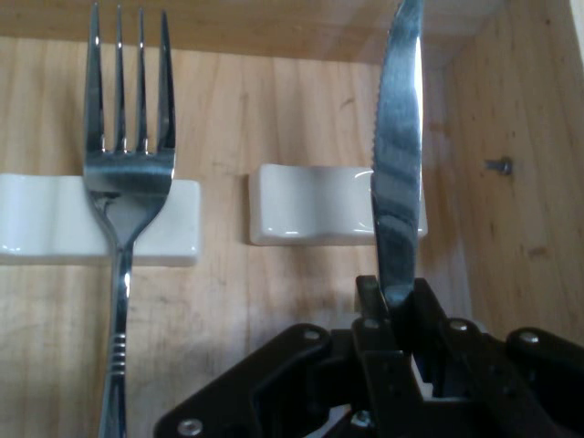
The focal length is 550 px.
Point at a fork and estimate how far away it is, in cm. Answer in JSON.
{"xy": [128, 173], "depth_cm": 20.8}
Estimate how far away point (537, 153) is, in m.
0.214
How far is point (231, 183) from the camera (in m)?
0.248
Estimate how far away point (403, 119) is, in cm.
15.9
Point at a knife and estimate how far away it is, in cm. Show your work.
Position in the image: (399, 182)
Edge pixels: (373, 157), (420, 158)
Size in pixels = sqrt((420 - 373)^2 + (158 - 157)^2) = 47 px
Real size ≈ 1.4 cm
Depth = focal length * real size / size in pixels = 550 * 1.4 / 47 = 16.4 cm
